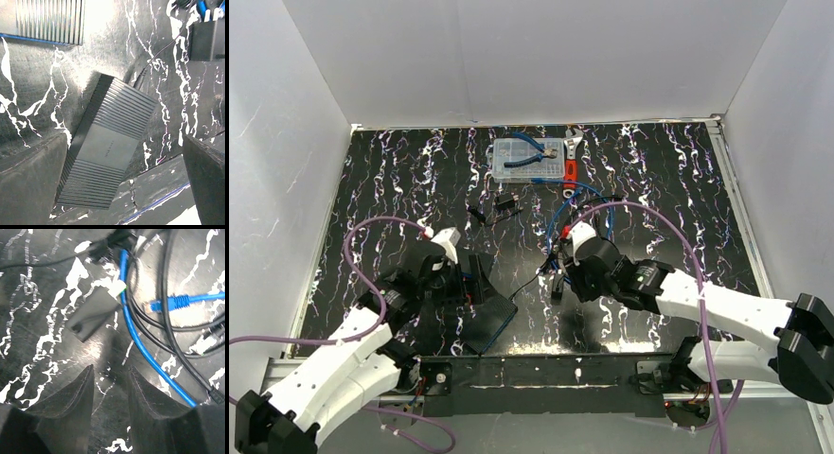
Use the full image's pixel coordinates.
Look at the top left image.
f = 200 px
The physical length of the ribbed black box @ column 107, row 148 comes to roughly 13.6cm.
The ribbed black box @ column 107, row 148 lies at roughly 21.4cm from the camera.
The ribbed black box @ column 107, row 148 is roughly 7.0cm across.
